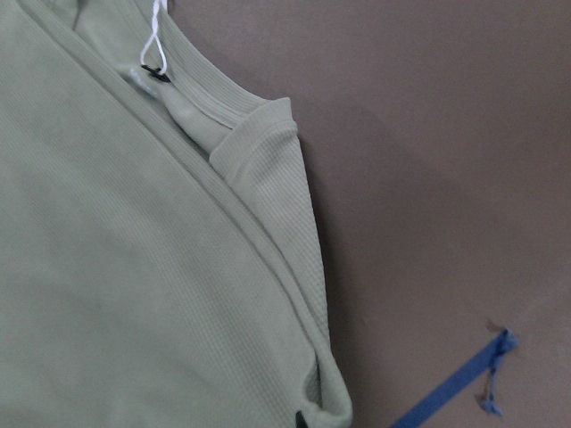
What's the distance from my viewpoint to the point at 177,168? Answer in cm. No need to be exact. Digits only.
25
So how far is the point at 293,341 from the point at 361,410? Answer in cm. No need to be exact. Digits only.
7
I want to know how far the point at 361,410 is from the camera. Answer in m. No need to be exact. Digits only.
0.22
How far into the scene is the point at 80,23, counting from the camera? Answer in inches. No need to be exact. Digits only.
11
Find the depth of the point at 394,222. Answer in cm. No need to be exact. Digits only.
24
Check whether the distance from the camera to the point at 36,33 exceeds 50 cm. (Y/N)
N.
